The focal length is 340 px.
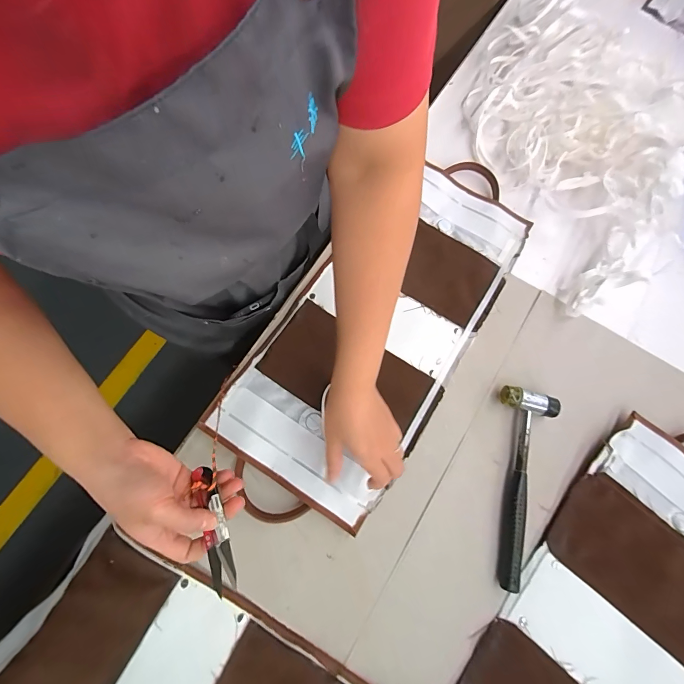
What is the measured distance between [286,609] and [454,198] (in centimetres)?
61.1

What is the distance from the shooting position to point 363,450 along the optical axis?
1.133ft

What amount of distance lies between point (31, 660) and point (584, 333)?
77.2 cm

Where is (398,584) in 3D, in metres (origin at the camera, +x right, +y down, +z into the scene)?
(0.066, 0.285, 0.398)

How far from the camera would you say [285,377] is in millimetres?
444

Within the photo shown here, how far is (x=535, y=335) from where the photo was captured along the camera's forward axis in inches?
19.50

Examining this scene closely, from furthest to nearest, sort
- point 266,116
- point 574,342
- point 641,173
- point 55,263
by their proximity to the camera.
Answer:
point 641,173, point 574,342, point 55,263, point 266,116

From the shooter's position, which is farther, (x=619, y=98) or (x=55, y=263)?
(x=619, y=98)

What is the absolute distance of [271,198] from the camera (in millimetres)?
227

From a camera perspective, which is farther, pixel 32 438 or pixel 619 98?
pixel 619 98

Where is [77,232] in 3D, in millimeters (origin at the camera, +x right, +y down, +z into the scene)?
(-138, -57, 176)

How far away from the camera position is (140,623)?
36.9 cm

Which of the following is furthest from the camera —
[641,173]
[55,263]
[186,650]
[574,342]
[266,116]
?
[641,173]

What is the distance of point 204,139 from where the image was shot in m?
0.150

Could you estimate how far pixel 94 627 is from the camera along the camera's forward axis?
0.361m

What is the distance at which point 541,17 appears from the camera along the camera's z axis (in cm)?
61.3

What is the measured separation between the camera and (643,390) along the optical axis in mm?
465

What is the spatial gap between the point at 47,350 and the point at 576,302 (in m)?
0.622

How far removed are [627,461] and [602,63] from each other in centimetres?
68.4

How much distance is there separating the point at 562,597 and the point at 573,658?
5.6cm

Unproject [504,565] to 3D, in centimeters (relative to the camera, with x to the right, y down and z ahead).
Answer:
(18.8, 26.0, 39.4)

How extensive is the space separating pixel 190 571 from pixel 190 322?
1.001 ft

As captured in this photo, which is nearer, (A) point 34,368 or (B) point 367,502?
(A) point 34,368
